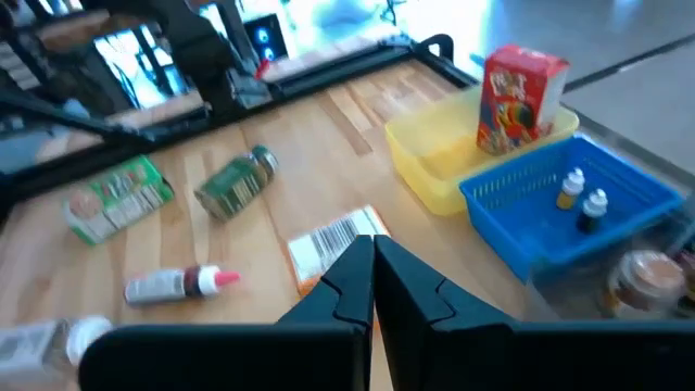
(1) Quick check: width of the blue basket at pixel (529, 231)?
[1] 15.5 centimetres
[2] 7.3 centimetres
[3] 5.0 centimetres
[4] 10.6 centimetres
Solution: 1
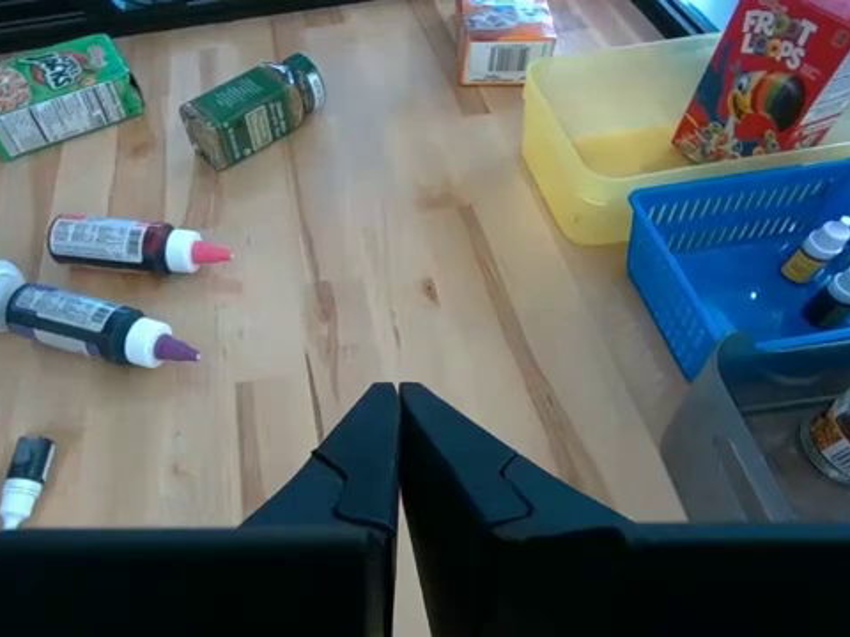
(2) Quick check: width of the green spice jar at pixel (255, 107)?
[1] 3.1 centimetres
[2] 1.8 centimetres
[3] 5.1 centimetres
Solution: 3
